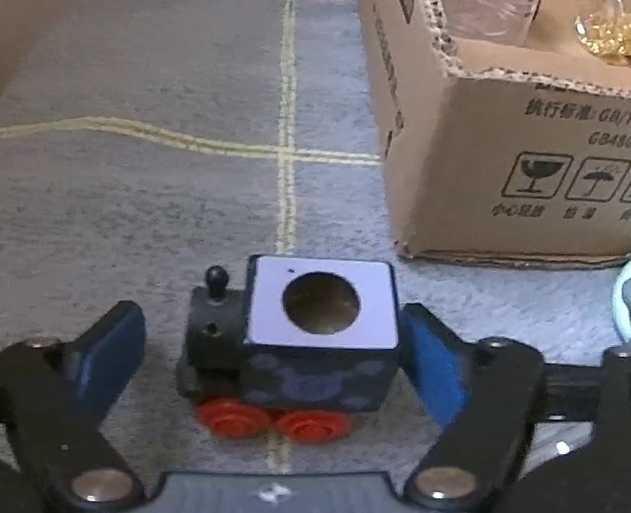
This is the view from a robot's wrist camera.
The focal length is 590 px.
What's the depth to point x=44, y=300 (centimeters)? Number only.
16.9
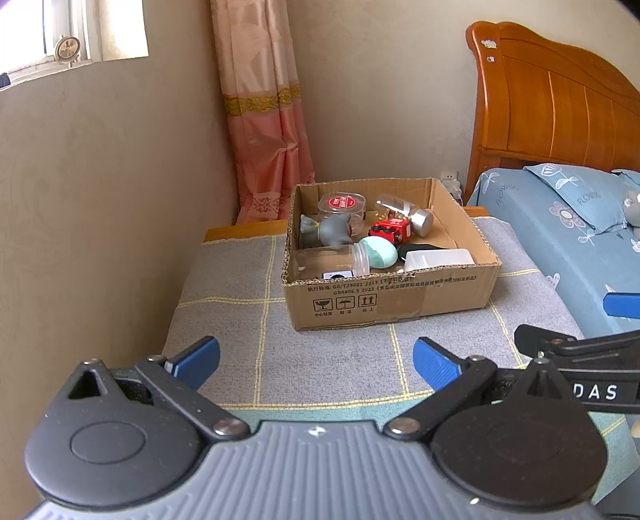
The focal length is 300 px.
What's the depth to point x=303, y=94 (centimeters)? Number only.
99.4
